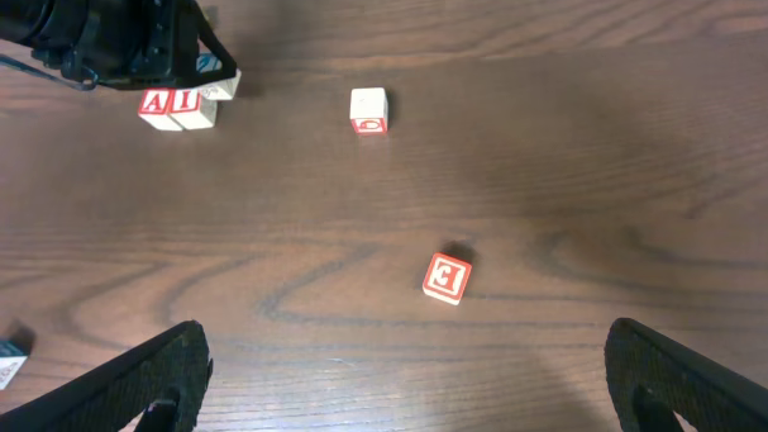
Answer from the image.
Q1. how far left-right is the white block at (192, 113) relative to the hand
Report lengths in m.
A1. 0.199 metres to the left

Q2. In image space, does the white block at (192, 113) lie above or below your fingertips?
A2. above

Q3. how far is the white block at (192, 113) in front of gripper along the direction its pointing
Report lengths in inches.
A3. 12.3 inches

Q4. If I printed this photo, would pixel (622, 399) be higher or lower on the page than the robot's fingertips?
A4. lower

